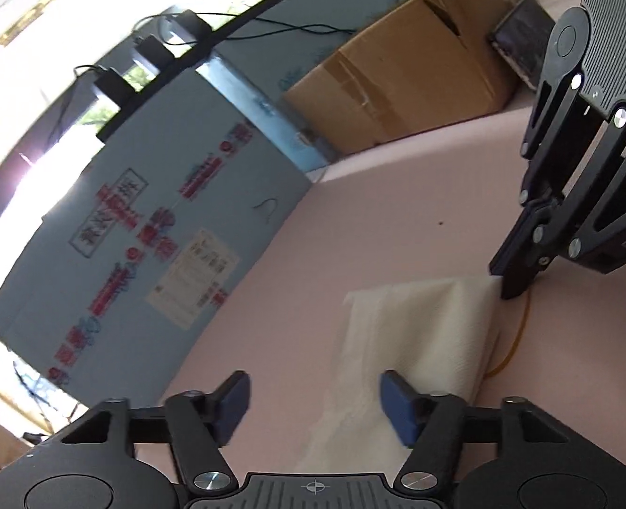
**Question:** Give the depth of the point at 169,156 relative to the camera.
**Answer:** It's about 44.6 cm away.

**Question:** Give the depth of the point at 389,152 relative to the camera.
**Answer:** It's about 42.3 cm away.

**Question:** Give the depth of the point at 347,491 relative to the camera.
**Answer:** It's about 5.1 cm away.

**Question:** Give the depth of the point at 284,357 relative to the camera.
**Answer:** It's about 27.7 cm away.

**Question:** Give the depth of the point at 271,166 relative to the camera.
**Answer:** It's about 51.9 cm away.

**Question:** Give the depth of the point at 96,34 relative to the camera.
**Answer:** It's about 243.4 cm away.

